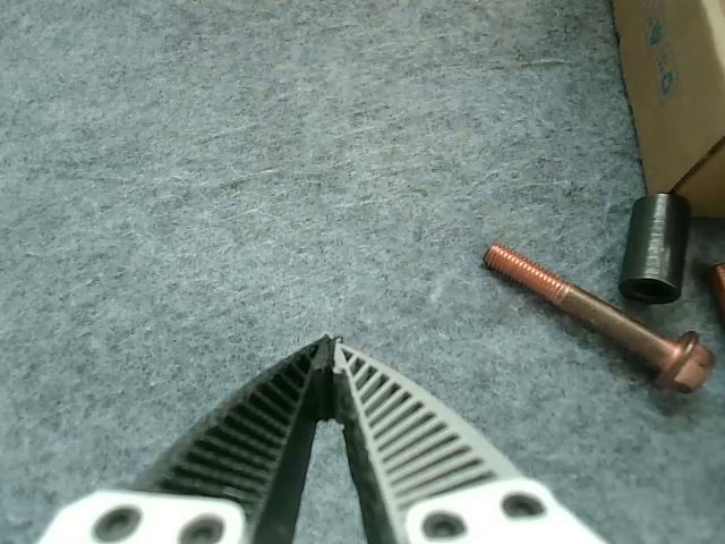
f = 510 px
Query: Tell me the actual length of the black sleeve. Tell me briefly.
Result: Approximately 0.038 m.
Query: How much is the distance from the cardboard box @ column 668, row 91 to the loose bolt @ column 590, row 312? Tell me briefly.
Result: Roughly 0.083 m in a straight line.
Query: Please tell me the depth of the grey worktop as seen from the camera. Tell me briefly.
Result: Its depth is about 0.205 m.
